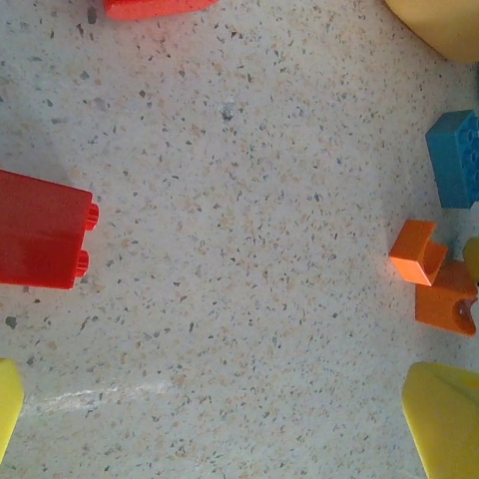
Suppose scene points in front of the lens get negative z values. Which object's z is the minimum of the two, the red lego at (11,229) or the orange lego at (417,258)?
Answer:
the orange lego
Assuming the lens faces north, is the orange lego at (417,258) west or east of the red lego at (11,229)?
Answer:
east
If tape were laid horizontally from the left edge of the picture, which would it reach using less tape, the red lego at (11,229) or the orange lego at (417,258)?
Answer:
the red lego
